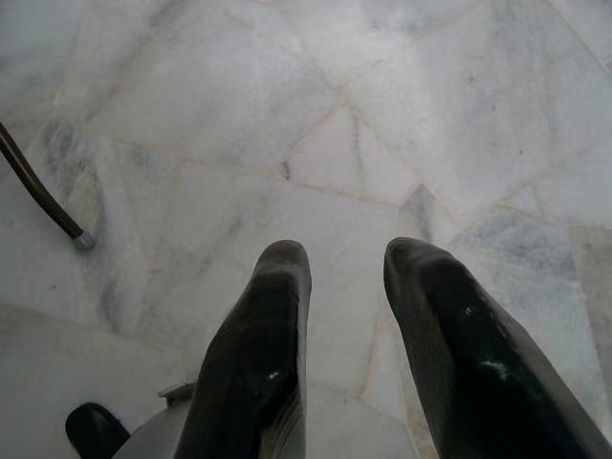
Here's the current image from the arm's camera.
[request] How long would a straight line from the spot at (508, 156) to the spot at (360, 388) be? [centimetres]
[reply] about 48.0 centimetres
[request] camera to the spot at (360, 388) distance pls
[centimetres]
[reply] about 64.0 centimetres
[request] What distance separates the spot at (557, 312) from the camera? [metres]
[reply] about 0.652 metres
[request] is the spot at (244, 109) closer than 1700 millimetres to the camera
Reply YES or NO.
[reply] YES
